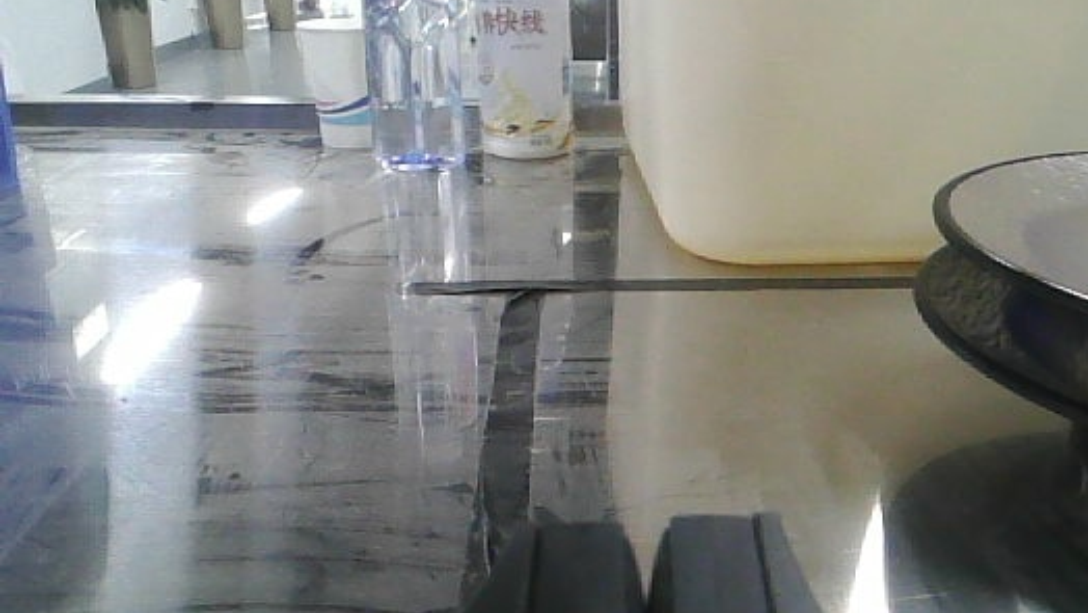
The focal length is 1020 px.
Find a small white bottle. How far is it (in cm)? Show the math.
Location: (524, 19)
Edges: (473, 24), (570, 17)
Size in the image = sqrt((570 - 473)^2 + (24 - 17)^2) = 97 px
Actual size: about 6.4 cm
Distance = focal length * actual size / size in the image = 1020 * 6.4 / 97 = 67.3 cm
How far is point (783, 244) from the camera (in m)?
0.481
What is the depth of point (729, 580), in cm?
9.4
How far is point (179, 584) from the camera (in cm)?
25.6
